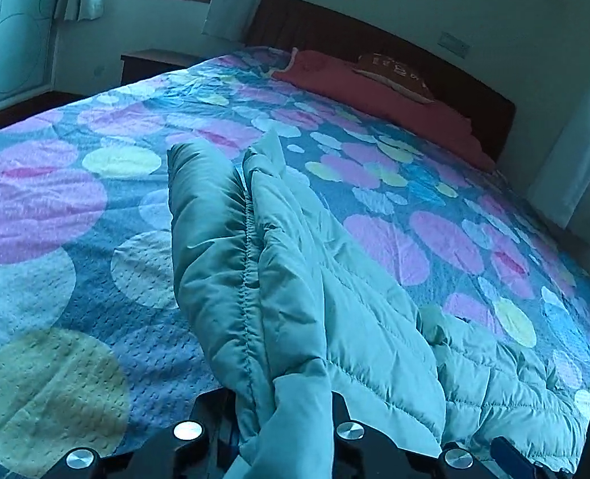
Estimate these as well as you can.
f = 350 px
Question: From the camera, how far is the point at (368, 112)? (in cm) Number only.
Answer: 127.3

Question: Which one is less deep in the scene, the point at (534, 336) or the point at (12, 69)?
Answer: point at (534, 336)

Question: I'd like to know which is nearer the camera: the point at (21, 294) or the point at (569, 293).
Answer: point at (21, 294)

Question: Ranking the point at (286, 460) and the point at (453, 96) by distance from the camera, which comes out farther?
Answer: point at (453, 96)

